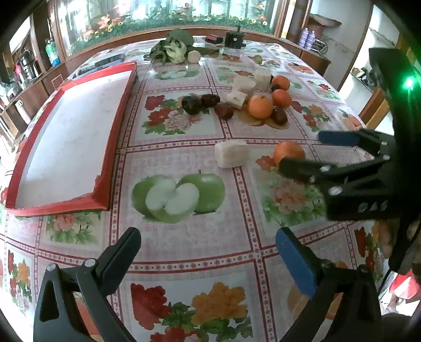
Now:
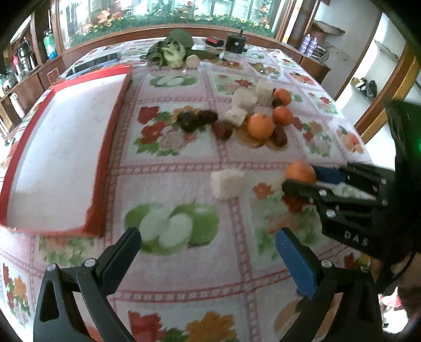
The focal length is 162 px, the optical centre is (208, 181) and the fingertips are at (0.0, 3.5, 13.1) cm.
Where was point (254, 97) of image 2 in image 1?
[253, 82]
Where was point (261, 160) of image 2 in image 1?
[263, 137]
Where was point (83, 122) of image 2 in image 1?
[92, 114]
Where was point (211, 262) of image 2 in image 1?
[218, 229]
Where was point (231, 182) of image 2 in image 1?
[234, 152]
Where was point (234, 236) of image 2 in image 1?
[241, 203]
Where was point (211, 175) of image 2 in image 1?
[215, 147]
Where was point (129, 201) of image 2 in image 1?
[137, 174]
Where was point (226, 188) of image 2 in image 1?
[230, 158]
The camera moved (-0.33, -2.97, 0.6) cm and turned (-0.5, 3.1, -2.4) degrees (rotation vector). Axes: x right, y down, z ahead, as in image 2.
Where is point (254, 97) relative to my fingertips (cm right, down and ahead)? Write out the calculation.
Match in image 1: (253, 82)
Lens distortion: too large to triangulate
Depth ≈ 20.4 cm
Right of the camera ≈ 6.7 cm
Down from the camera ≈ -12.0 cm
Offset = (right, down, depth) − fingertips = (6.7, -12.0, 20.4) − (0.0, 3.5, 13.1) = (6.7, -15.5, 7.3) cm
Between the fingers? no
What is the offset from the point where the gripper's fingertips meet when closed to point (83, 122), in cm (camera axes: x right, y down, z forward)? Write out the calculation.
Match in image 1: (92, 114)
Lens distortion: too large to triangulate
Depth ≈ 17.6 cm
Right of the camera ≈ -18.5 cm
Down from the camera ≈ -8.8 cm
Offset = (right, down, depth) − fingertips = (-18.5, -8.8, 17.6) − (0.0, 3.5, 13.1) = (-18.5, -12.3, 4.5) cm
Between the fingers? no
